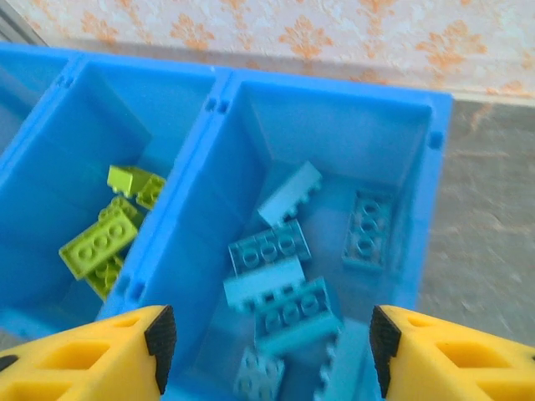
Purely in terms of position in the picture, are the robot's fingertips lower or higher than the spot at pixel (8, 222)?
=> lower
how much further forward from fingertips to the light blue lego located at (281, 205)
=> 17.7 cm
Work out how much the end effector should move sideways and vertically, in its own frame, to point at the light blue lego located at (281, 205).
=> right: 0.8 cm and down: 5.4 cm
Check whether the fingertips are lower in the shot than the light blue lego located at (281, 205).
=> yes
